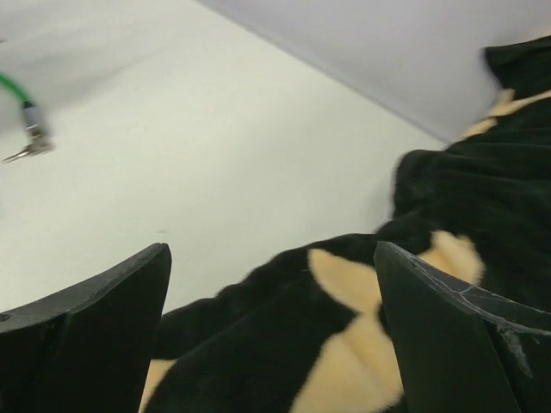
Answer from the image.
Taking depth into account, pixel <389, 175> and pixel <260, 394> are 38.7 cm apart.
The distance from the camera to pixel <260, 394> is 19.1 cm.
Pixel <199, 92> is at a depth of 56.1 cm.
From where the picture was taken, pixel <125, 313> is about 10.4 cm away.
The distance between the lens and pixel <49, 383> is 7.1 cm.
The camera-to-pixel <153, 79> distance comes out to 56.5 cm.
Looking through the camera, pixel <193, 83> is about 57.2 cm away.
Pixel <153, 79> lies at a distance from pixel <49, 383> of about 56.2 cm.
